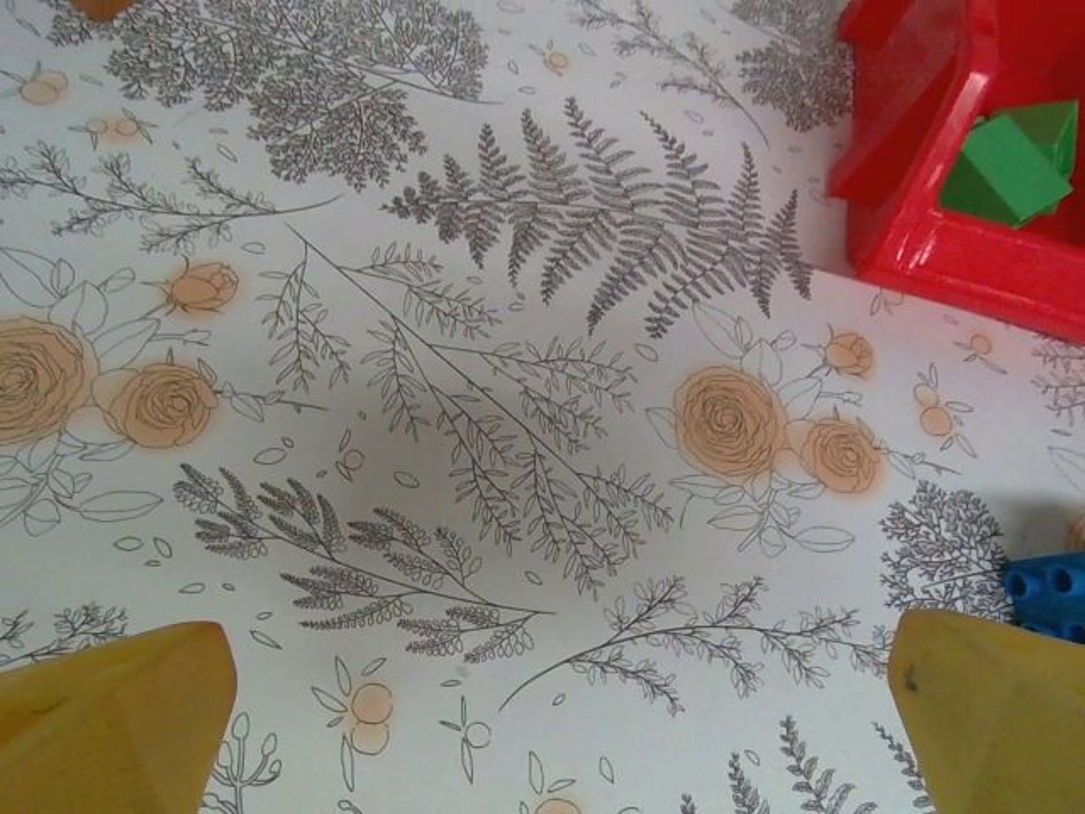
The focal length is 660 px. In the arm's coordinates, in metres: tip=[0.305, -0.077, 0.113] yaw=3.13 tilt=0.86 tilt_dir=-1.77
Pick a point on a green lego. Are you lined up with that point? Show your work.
Green lego: at (1004, 182)
Going straight down, the gripper lands at: (487, 663)
Gap right in the image ≈ 0.178 m
Gap up in the image ≈ 0.159 m
Image right, in the arm's axes = (cos(yaw), sin(yaw)) = (cos(3.13), sin(3.13)) = (-1.000, 0.012)
Image up, in the arm's axes = (-sin(yaw), cos(yaw)) = (-0.012, -1.000)
Move = gap right × image right + gap up × image up = 0.178 × (-1.000, 0.012) + 0.159 × (-0.012, -1.000) = (-0.180, -0.157) m
Goal = tip + move = (0.305, -0.077) + (-0.180, -0.157) = (0.125, -0.234) m
Distance to move = √((-0.180)² + (-0.157)²) = 0.239 m
Lined up (within 0.02 m)? 0.239 ≥ 0.02, so no
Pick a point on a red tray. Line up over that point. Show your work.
Red tray: at (940, 63)
Going straight down, the gripper lands at: (487, 663)
Gap right in the image ≈ 0.128 m
Gap up in the image ≈ 0.169 m
Image right, in the arm's axes = (cos(yaw), sin(yaw)) = (cos(3.13), sin(3.13)) = (-1.000, 0.012)
Image up, in the arm's axes = (-sin(yaw), cos(yaw)) = (-0.012, -1.000)
Move = gap right × image right + gap up × image up = 0.128 × (-1.000, 0.012) + 0.169 × (-0.012, -1.000) = (-0.130, -0.167) m
Goal = tip + move = (0.305, -0.077) + (-0.130, -0.167) = (0.175, -0.244) m
Distance to move = √((-0.130)² + (-0.167)²) = 0.212 m
Lined up already (within 0.02 m)? 0.212 ≥ 0.02, so no
